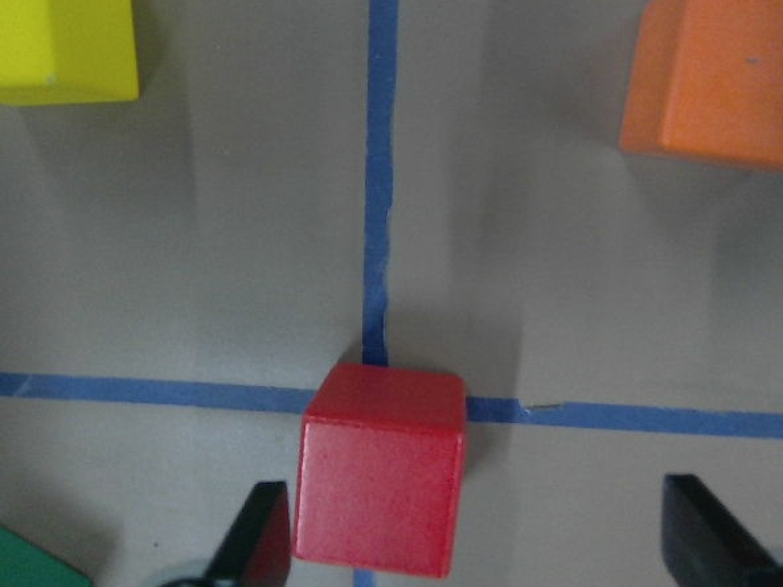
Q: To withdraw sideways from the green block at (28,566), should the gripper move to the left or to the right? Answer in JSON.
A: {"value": "right"}
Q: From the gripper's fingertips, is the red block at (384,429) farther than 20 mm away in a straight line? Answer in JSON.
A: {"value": true}
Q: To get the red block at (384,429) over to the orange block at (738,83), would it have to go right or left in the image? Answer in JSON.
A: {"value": "right"}
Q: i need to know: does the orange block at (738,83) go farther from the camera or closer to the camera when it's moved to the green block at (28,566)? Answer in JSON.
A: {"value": "farther"}
